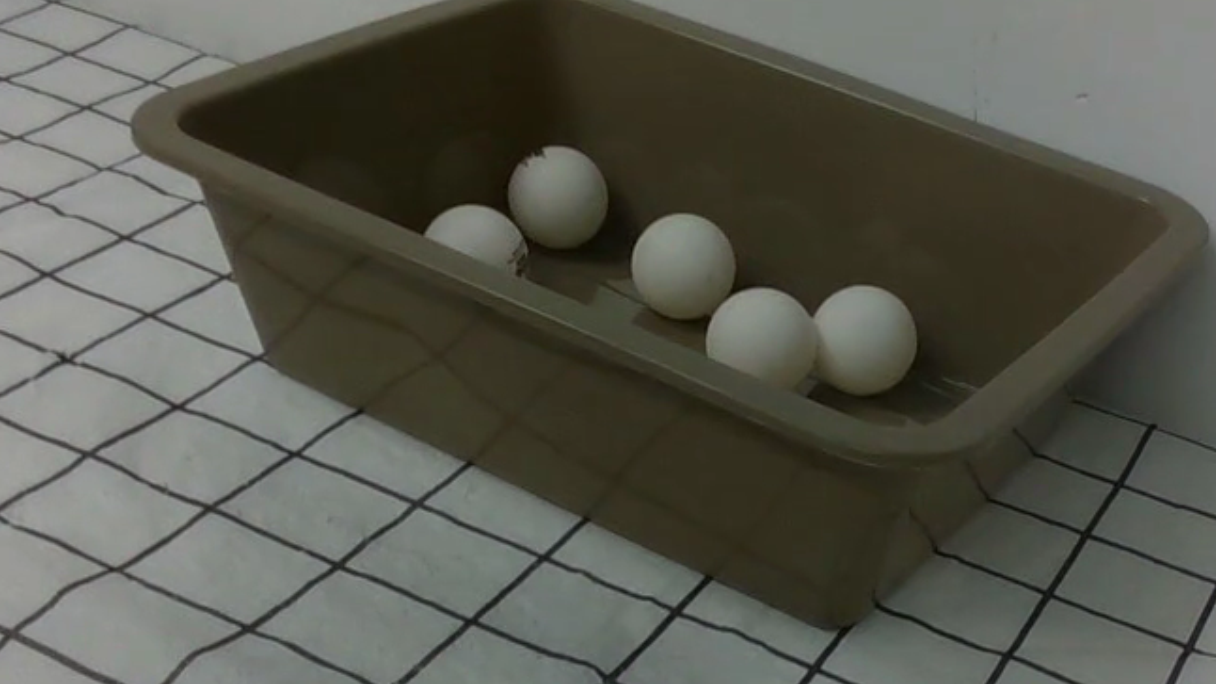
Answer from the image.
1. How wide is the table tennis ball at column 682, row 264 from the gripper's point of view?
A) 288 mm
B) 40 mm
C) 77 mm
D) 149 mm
B
